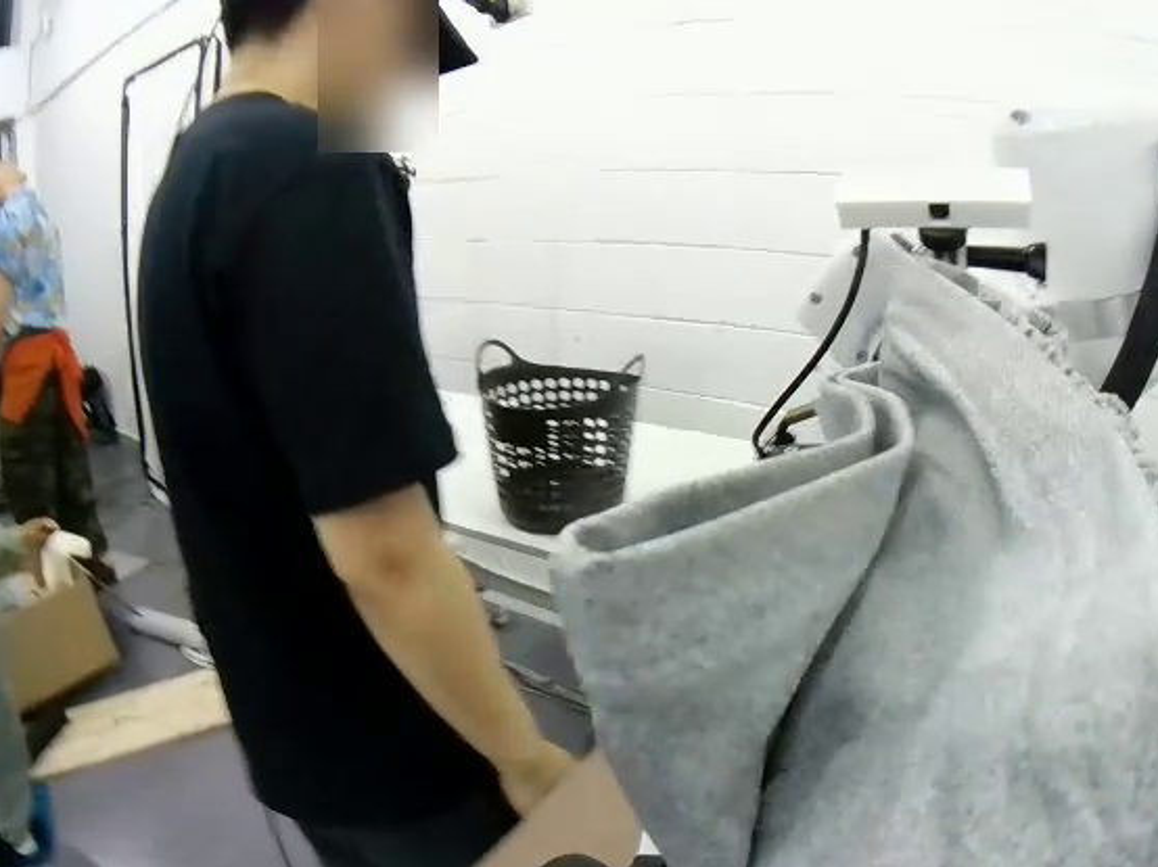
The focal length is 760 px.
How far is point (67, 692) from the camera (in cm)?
180.2
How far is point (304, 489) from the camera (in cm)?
45.8
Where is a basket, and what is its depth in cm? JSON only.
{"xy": [561, 423], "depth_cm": 98.6}
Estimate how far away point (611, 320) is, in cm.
190.5
